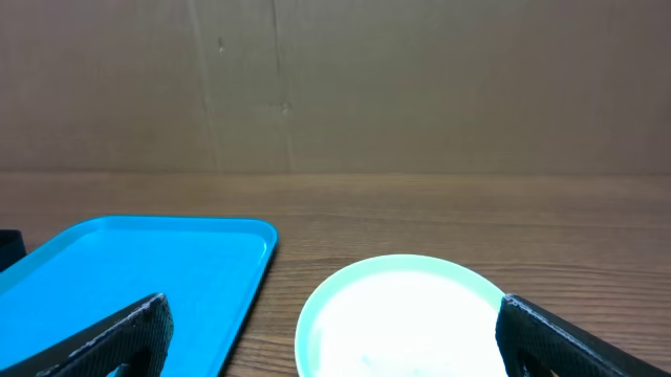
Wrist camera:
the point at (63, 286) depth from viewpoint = 379 millimeters.
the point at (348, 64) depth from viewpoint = 561 millimeters.
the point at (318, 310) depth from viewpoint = 314 millimeters.
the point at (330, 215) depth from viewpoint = 507 millimeters.
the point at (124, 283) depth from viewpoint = 381 millimeters.
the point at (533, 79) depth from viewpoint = 535 millimeters.
